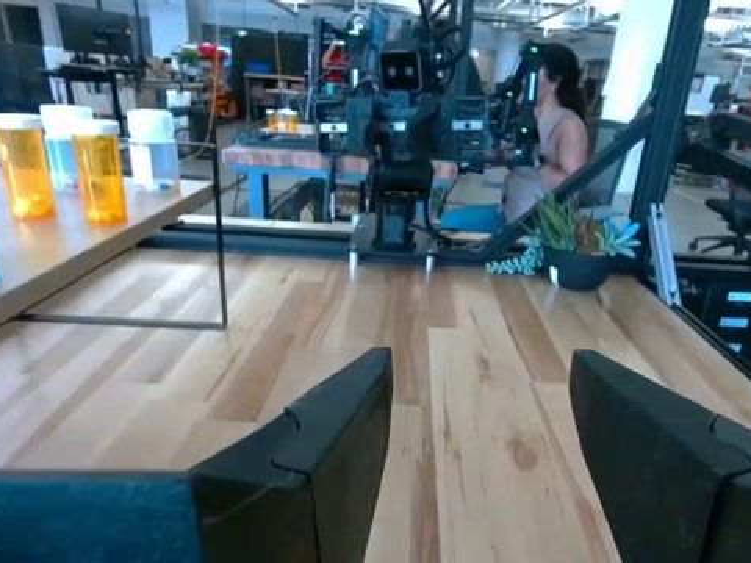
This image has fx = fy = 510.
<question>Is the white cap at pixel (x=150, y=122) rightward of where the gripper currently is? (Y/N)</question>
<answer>N</answer>
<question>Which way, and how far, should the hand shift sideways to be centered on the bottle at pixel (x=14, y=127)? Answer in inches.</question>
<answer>It comes to 10.4 inches left.</answer>
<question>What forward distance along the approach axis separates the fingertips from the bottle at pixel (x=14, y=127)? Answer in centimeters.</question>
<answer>Roughly 21.3 centimeters ahead of the tips.</answer>
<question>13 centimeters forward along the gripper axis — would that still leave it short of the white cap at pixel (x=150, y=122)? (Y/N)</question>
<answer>Y</answer>
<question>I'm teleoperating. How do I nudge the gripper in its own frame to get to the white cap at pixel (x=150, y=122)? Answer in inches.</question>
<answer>It's 9.5 inches left, 1.6 inches up and 12.4 inches forward.</answer>
